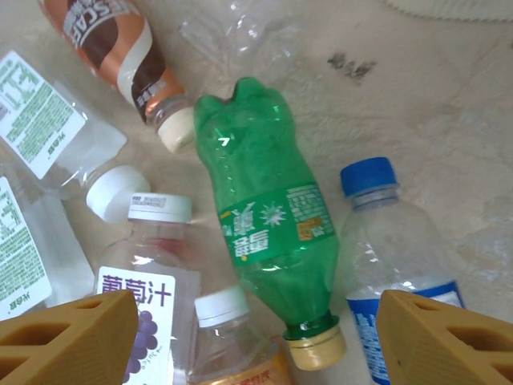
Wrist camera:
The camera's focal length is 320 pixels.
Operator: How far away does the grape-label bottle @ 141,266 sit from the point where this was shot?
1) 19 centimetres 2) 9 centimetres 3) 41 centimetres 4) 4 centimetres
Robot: 1
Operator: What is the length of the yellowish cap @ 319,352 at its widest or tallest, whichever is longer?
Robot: 3 centimetres.
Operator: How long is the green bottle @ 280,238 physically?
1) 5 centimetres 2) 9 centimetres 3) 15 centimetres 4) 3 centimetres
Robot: 3
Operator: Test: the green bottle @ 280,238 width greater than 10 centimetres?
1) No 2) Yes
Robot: 1
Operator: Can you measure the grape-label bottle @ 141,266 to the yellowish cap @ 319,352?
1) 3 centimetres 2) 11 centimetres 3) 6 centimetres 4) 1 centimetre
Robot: 2
